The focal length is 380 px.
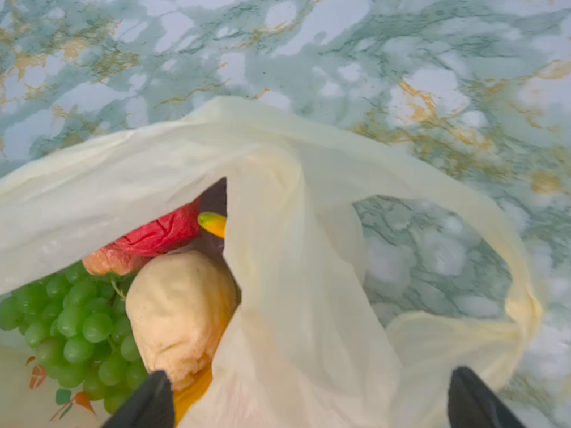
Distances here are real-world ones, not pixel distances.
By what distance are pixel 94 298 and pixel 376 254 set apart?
199mm

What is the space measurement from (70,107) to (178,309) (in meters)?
0.260

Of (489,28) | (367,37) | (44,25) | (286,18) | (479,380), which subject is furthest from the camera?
(44,25)

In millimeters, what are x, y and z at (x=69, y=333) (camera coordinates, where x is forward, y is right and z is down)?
(272, -146, 74)

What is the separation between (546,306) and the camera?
0.691ft

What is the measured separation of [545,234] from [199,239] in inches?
8.55

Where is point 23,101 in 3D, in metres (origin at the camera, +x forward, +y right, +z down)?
(0.413, -0.283, -0.115)

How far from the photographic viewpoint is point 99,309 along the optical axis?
10.82 inches

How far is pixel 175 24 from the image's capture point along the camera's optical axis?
34.2 cm

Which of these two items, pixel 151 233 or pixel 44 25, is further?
pixel 44 25

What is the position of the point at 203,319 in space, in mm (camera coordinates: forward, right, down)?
(241, -49, 59)

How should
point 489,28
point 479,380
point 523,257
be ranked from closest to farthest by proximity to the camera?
point 479,380 → point 523,257 → point 489,28

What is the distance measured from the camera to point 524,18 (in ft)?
0.752

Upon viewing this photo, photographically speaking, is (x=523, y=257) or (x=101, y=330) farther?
(x=101, y=330)

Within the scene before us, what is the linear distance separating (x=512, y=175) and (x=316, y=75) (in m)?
0.149

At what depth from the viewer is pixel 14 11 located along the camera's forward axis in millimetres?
444

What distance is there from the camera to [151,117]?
339mm

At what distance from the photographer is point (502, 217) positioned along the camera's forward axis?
21.7cm

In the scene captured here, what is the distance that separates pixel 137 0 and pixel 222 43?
4.73 inches

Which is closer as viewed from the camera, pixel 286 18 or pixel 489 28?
pixel 489 28

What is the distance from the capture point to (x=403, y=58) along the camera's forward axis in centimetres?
25.7

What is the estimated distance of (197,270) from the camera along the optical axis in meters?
0.248

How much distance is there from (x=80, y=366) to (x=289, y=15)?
287 millimetres
